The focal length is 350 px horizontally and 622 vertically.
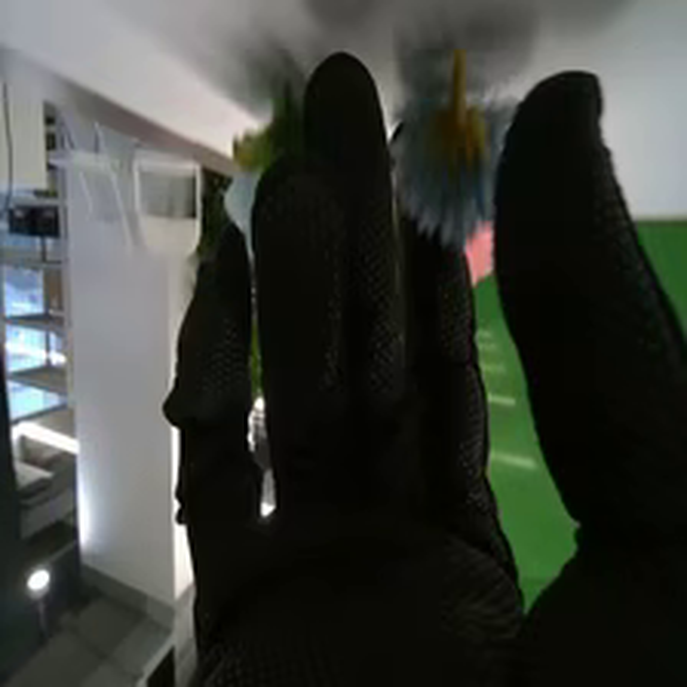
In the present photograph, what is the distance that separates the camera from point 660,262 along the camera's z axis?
0.984 meters

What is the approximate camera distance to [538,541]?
117.5 cm

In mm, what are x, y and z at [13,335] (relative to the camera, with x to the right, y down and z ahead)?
(-3739, -33, 3862)

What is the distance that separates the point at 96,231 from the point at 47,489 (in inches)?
86.17

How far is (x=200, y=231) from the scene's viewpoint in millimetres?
2645

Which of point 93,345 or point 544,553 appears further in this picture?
point 93,345

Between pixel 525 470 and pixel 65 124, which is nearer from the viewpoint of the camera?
pixel 525 470

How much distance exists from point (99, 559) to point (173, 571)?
0.736m

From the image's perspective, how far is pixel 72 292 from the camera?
2765 mm

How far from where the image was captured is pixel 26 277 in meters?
3.725

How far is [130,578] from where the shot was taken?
285.2 centimetres

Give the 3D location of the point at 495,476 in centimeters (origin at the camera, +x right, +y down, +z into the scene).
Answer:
(52.0, 26.7, 120.8)

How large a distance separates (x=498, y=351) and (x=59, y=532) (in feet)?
14.201

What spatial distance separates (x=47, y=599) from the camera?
3.012 meters

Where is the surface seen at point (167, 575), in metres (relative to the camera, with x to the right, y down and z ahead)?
(-1.441, 1.057, 2.762)

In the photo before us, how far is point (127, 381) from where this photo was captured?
2701mm

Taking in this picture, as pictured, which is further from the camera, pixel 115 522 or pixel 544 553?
pixel 115 522

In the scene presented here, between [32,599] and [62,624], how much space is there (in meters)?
0.415

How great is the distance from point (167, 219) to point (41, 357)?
2640 mm

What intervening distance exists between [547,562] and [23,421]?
522.2cm

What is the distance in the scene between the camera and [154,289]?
258.1 centimetres
